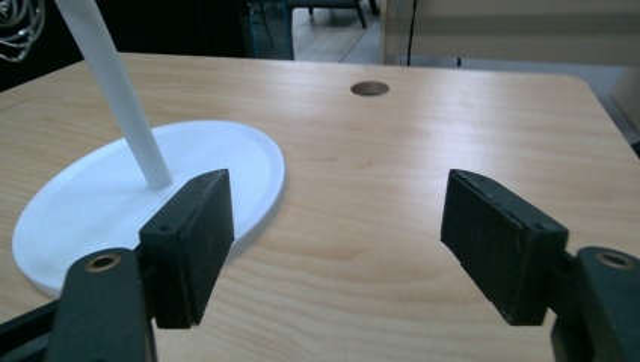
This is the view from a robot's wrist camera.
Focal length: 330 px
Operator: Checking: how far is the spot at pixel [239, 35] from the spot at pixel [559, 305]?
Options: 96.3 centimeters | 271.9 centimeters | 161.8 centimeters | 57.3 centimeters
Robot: 161.8 centimeters
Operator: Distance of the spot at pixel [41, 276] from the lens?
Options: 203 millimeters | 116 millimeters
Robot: 203 millimeters
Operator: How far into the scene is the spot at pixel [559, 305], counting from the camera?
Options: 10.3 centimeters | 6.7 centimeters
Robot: 6.7 centimeters
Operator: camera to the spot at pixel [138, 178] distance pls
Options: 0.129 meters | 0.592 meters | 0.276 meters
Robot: 0.276 meters
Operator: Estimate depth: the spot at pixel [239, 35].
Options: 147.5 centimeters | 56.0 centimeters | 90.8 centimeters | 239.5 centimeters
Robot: 147.5 centimeters
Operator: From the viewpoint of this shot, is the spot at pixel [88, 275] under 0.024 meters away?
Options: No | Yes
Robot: No
